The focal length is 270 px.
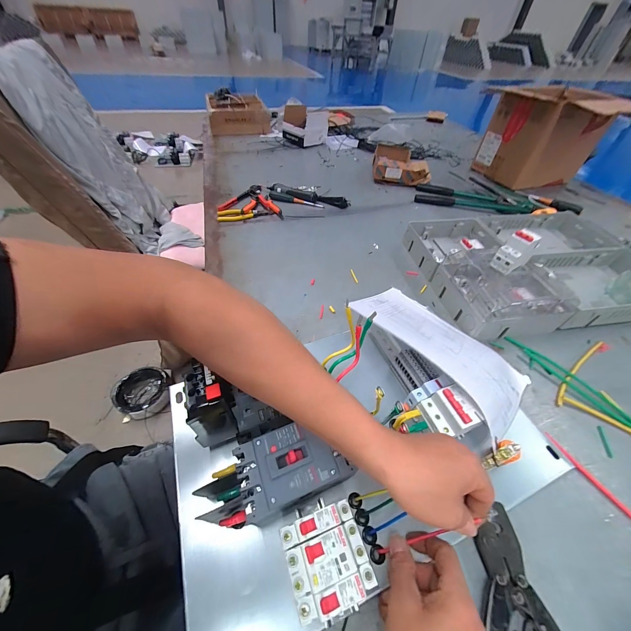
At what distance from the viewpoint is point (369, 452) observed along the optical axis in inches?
8.82

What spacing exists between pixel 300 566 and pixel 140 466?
326mm

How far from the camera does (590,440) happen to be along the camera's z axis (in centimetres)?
40.4

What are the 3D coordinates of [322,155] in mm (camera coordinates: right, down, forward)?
(30, -679, 1129)

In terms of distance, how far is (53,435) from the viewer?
0.431 m

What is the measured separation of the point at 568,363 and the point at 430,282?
29.8cm

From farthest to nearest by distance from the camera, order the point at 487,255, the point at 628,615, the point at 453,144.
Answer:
the point at 453,144, the point at 487,255, the point at 628,615

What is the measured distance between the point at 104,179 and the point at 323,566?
39.04 inches

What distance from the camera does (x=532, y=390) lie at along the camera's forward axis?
45.7cm

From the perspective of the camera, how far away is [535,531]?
33.3 centimetres

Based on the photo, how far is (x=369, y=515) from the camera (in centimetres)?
32.3

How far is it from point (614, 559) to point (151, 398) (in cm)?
117.1

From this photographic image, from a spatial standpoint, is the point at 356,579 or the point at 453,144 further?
the point at 453,144

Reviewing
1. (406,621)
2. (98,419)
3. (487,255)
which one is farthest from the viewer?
(98,419)

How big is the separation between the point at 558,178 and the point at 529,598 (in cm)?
134.9

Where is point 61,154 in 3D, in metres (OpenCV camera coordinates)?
(-0.626, -0.396, 0.656)

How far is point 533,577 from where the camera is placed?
0.307 meters

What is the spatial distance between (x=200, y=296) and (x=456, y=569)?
34.4cm

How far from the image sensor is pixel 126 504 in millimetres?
379

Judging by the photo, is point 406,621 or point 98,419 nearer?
point 406,621

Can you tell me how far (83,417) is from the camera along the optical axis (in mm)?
983

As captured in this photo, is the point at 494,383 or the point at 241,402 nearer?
the point at 241,402

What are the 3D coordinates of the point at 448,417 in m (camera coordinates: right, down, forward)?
(0.176, 0.135, 0.353)
